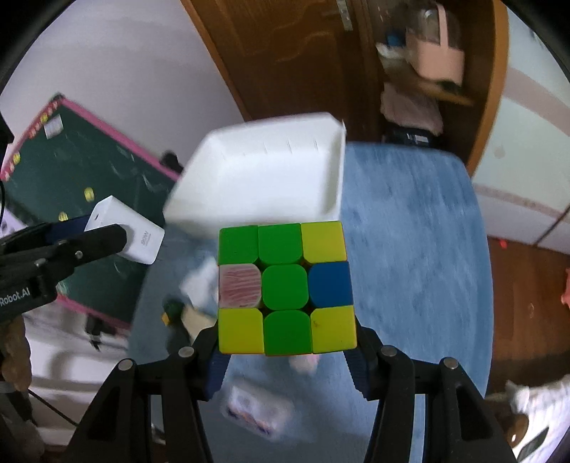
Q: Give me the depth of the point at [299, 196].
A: I'd estimate 39.2 centimetres.
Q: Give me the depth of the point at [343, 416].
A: I'd estimate 22.2 centimetres.
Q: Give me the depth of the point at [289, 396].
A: I'd estimate 25.3 centimetres.
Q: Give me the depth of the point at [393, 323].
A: I'd estimate 25.9 centimetres.
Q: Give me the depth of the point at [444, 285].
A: I'd estimate 25.6 centimetres.
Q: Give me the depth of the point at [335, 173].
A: I'd estimate 38.9 centimetres.
